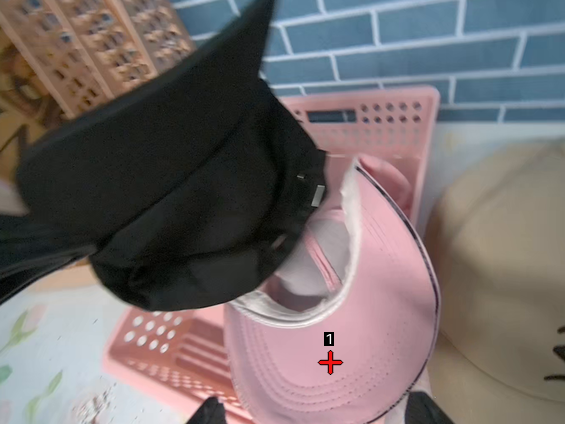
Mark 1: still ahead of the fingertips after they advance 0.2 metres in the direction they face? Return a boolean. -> false
